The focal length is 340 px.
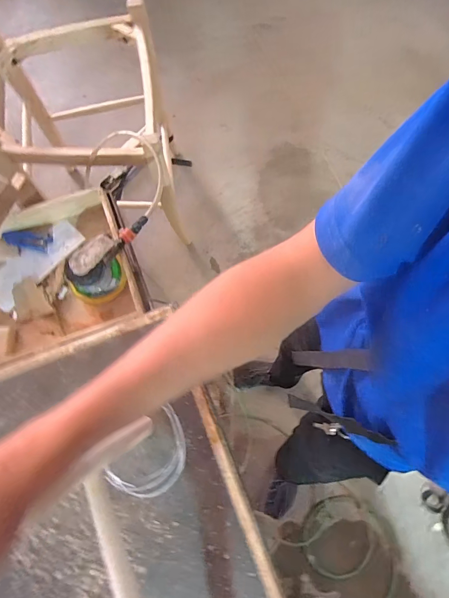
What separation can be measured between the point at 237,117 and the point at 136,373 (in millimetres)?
1692

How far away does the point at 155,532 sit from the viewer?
0.538 m

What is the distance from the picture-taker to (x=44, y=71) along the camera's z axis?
4.988ft

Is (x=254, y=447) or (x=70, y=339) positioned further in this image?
(x=254, y=447)

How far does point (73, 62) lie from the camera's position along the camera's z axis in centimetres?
157.0

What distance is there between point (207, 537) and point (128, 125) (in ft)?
4.538

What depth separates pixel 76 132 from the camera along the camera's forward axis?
129.6 centimetres

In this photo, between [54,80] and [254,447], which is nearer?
[254,447]

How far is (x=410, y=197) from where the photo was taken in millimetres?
192

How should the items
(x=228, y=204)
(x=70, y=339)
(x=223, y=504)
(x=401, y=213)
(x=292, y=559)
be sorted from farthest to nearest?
1. (x=228, y=204)
2. (x=292, y=559)
3. (x=70, y=339)
4. (x=223, y=504)
5. (x=401, y=213)

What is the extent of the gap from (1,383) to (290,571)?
1.202 metres

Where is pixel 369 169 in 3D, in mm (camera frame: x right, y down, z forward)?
(93, -83, 216)

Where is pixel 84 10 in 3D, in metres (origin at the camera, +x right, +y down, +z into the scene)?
(-0.847, -1.751, 2.045)

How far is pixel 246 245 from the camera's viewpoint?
1.437m

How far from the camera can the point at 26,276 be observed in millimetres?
715

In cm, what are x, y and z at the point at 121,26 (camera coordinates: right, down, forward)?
(-29.3, -77.8, 96.2)

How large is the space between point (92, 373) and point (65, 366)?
0.049 metres

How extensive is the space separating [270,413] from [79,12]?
2.565 meters

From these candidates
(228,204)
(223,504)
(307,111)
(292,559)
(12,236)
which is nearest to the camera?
(223,504)

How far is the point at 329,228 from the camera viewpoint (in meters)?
0.232

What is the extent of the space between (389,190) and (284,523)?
1316 millimetres

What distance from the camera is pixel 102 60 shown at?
1.652m
